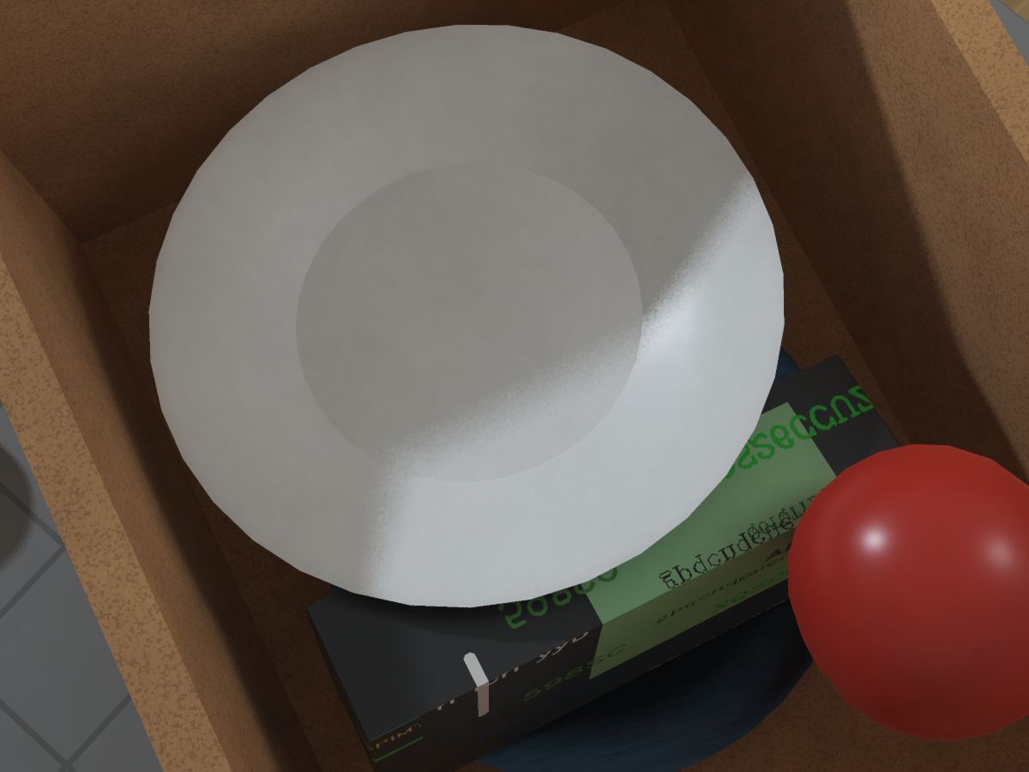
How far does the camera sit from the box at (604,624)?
37.6 centimeters
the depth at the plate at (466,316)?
41.5 centimeters
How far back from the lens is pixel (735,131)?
52.9 centimeters
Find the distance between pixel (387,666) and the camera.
36.9 centimeters
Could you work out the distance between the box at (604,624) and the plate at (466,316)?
9.9 centimeters
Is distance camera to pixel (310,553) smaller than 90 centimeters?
yes
